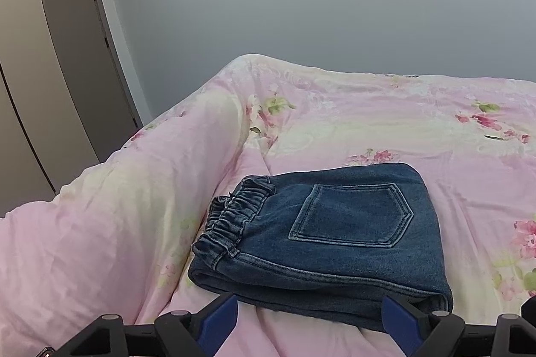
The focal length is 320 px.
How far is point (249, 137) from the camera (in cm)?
72.5
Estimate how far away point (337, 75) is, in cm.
94.9
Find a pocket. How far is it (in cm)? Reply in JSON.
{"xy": [372, 216], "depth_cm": 41.0}
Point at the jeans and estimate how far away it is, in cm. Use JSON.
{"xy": [320, 244], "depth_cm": 35.7}
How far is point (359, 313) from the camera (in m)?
0.330
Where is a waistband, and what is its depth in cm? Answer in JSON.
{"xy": [230, 214], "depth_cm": 39.9}
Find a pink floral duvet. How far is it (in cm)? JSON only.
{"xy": [531, 181], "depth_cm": 45.7}
